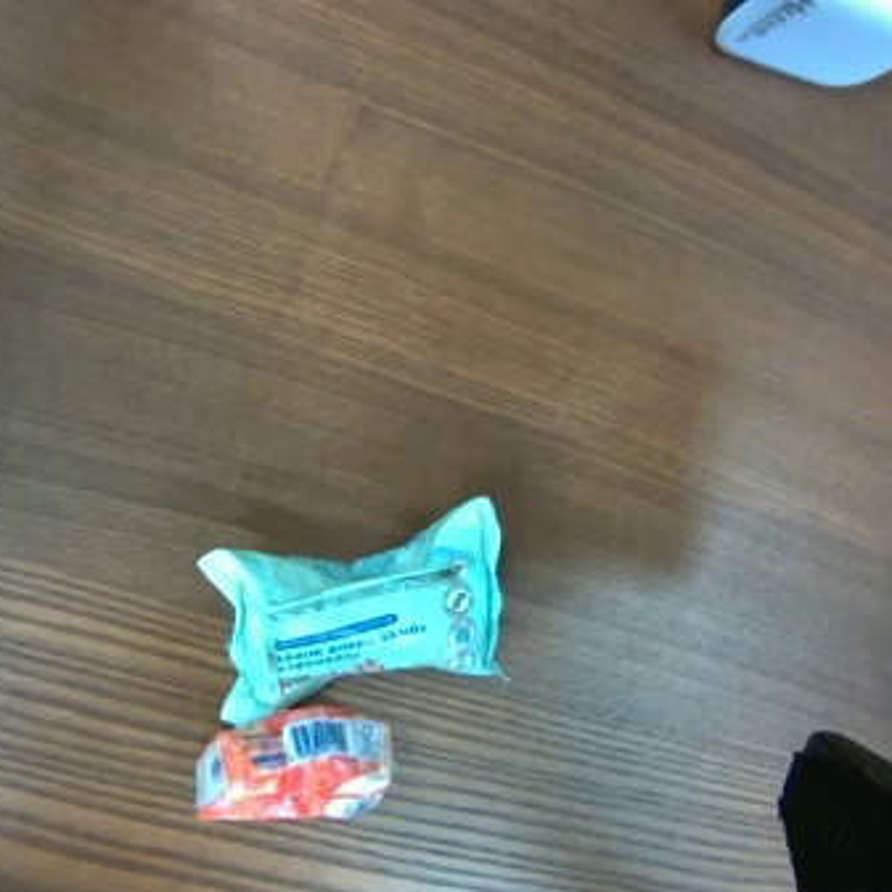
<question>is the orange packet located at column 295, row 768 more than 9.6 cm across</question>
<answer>No</answer>
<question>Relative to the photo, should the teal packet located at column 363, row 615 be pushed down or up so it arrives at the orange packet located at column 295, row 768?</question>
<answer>Down</answer>
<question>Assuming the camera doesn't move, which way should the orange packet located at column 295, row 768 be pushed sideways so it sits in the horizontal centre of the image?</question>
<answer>Right</answer>
